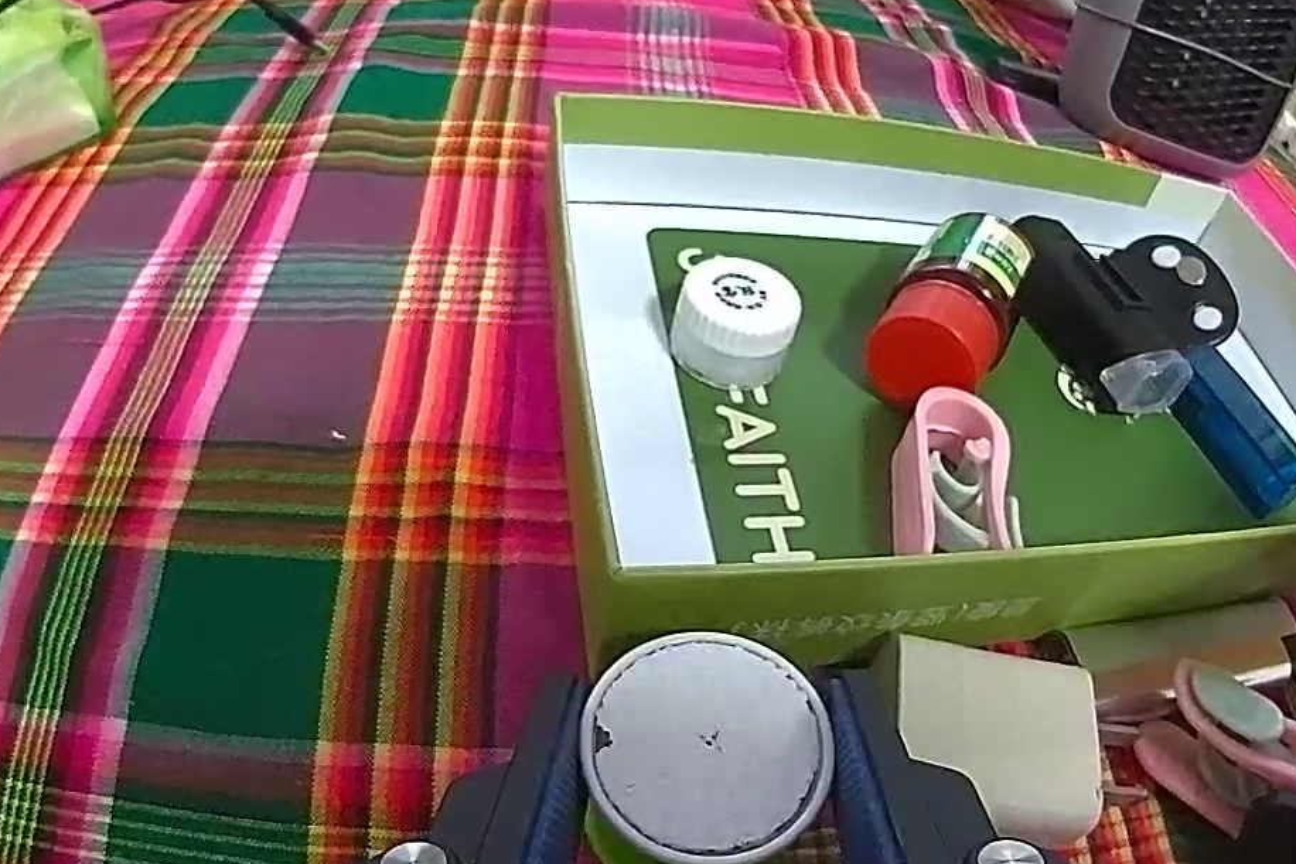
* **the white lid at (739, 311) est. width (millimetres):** 26
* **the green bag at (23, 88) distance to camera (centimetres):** 19.0
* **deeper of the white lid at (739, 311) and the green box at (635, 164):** green box
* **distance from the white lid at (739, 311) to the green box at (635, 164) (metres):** 0.069
